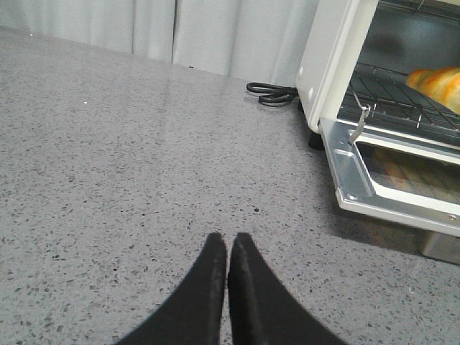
### How far should I advance the hand so its fingertips are level with the bread?
Along where the gripper points, the separation between its tips and the bread is 29 cm.

### What direction, left or right, puts the gripper in line with the bread?
In this image, the bread sits on the gripper's right.

### What's the image-vertical offset of the bread from the gripper's line in the wrist camera?
The end-effector-frame vertical offset from the gripper line to the bread comes out to 1 cm up.

